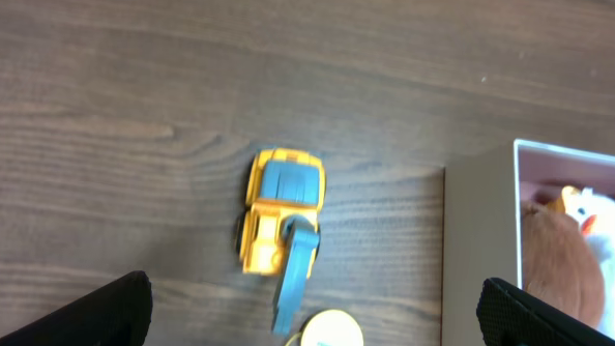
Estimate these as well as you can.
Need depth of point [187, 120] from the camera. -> 29.4 centimetres
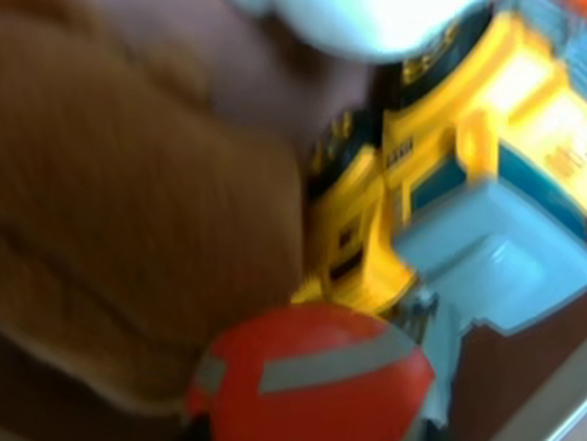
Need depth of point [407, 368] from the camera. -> 8.7 centimetres
